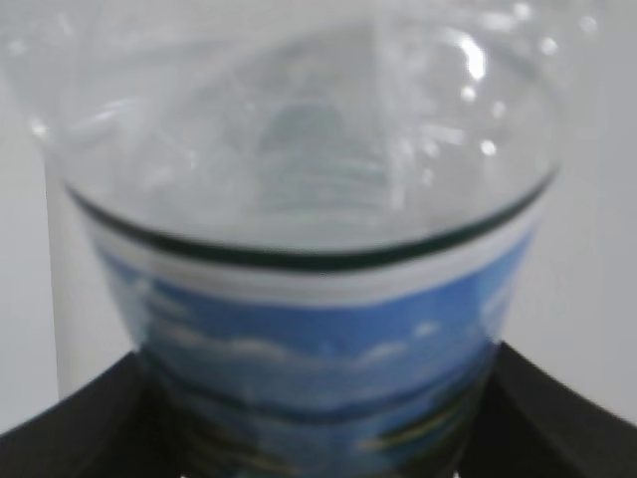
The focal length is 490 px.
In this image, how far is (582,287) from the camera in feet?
1.119

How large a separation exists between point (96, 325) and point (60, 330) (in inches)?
1.24

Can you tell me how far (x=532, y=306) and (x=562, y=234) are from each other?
55 millimetres

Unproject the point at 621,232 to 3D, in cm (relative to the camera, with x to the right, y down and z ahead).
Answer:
(20.2, 0.8, 33.0)

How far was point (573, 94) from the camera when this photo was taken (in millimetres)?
353

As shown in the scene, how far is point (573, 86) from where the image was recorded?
355 millimetres

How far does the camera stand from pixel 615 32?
0.342 meters

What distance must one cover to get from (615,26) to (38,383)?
498 mm

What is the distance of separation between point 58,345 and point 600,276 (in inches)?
16.42

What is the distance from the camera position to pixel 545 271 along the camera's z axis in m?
0.349

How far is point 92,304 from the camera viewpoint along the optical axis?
1.317 feet

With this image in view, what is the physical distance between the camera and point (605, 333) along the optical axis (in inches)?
13.29

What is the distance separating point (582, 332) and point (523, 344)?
4.0cm

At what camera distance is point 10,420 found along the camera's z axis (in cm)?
34.3

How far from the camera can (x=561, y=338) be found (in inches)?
13.60

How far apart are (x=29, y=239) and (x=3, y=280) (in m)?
0.044

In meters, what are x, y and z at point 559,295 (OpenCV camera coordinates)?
(0.168, 0.052, 0.346)

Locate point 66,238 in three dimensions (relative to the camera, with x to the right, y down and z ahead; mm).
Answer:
(-210, 15, 406)
